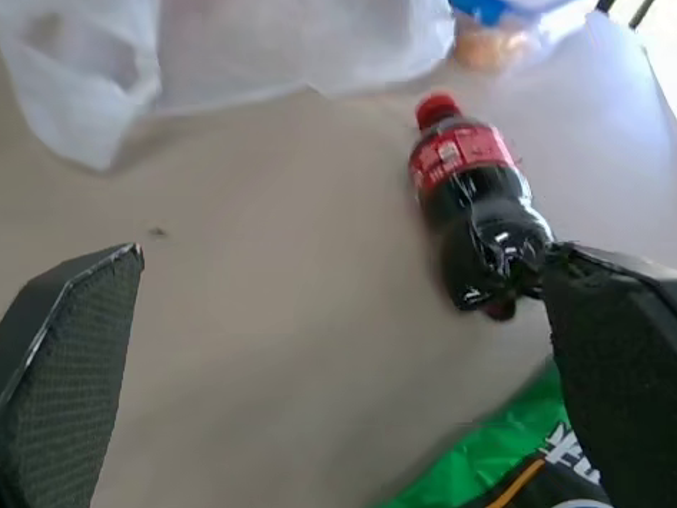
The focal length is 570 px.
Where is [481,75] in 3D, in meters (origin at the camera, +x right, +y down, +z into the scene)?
(0.122, -0.154, 0.489)

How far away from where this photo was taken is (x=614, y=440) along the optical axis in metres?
0.082

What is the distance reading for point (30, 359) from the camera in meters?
0.061

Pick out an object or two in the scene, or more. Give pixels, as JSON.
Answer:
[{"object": "bag", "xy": [266, 6]}]

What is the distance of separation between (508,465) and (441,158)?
0.536 feet

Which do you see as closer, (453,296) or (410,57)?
(453,296)

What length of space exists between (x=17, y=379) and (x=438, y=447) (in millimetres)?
223

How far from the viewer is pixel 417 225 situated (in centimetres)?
34.5

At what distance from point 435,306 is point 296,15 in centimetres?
29.4

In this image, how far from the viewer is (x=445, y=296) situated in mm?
315

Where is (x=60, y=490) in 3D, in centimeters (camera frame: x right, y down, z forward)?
(-3.3, 2.8, 6.7)

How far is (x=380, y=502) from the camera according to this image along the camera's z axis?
0.234 metres

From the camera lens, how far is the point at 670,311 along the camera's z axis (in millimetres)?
73

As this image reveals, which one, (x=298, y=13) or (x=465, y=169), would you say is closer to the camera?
(x=465, y=169)

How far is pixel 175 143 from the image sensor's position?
327 mm

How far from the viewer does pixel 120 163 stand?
0.305m

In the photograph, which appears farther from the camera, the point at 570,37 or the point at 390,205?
the point at 570,37

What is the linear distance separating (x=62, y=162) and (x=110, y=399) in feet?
0.823
